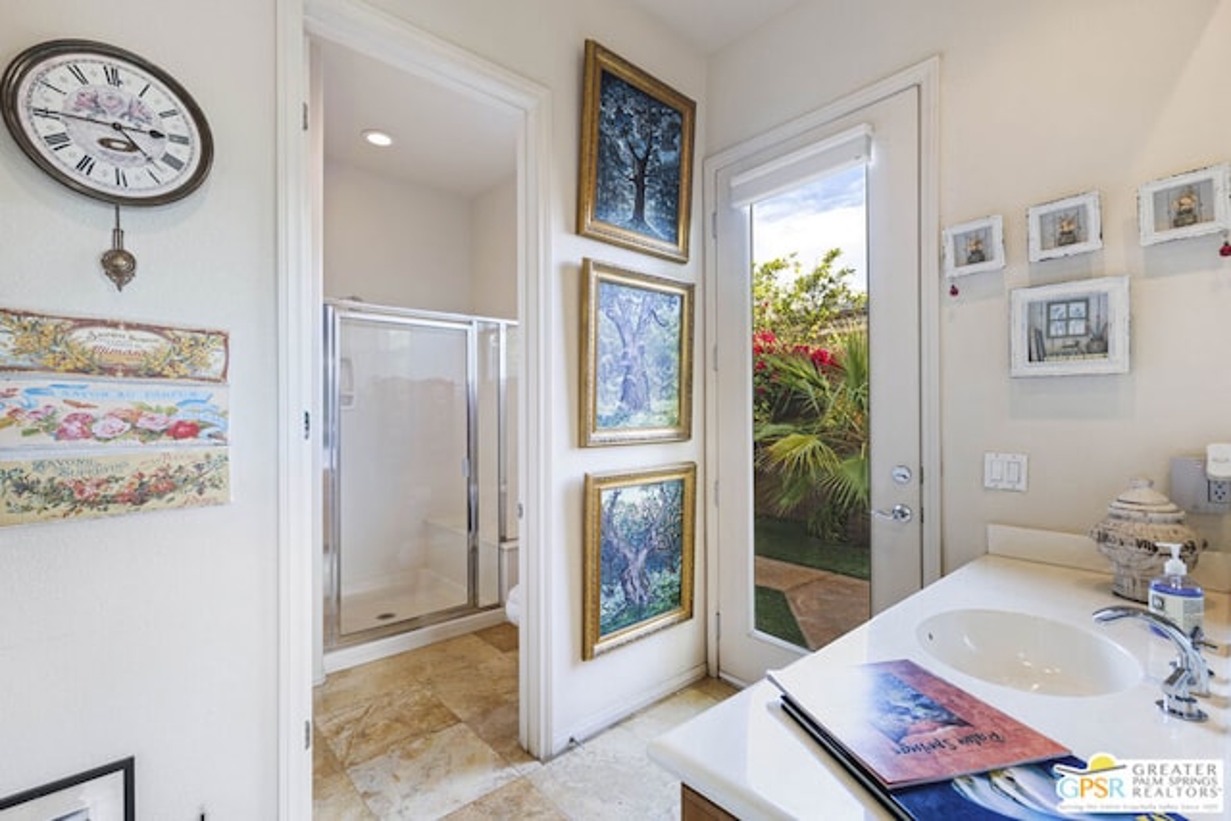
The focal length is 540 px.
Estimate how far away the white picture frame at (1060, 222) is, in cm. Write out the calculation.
Edge pixels: (1027, 233), (1101, 220)
True size ≈ 21.3 cm
Size in the image = sqrt((1101 - 1027)^2 + (233 - 220)^2) = 75 px
Distance = focal length * true size / size in the image = 540 * 21.3 / 75 = 153.4 cm
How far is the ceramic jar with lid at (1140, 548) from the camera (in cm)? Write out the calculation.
Edge pixels: (1132, 482), (1192, 569)
True size ≈ 24.7 cm
Size in the image = sqrt((1192 - 1132)^2 + (569 - 482)^2) = 106 px
Distance = focal length * true size / size in the image = 540 * 24.7 / 106 = 125.8 cm
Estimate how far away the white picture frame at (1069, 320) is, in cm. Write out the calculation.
Edge pixels: (1009, 326), (1130, 326)
True size ≈ 33.9 cm
Size in the image = 1130 - 1009 = 121 px
Distance = focal length * true size / size in the image = 540 * 33.9 / 121 = 151.3 cm
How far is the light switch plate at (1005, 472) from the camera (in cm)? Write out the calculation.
Edge pixels: (983, 472), (1028, 472)
True size ≈ 13.7 cm
Size in the image = 1028 - 983 = 45 px
Distance = focal length * true size / size in the image = 540 * 13.7 / 45 = 164.4 cm
